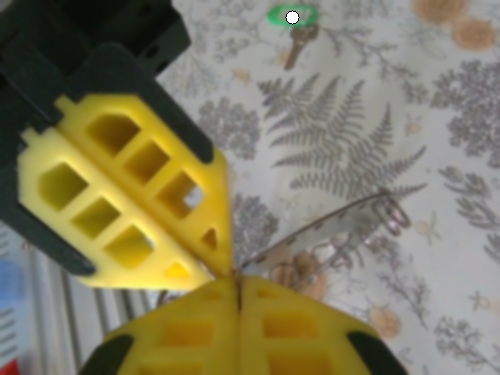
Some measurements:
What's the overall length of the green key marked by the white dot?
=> It's about 0.050 m long.
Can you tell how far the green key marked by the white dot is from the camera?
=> Roughly 0.325 m.
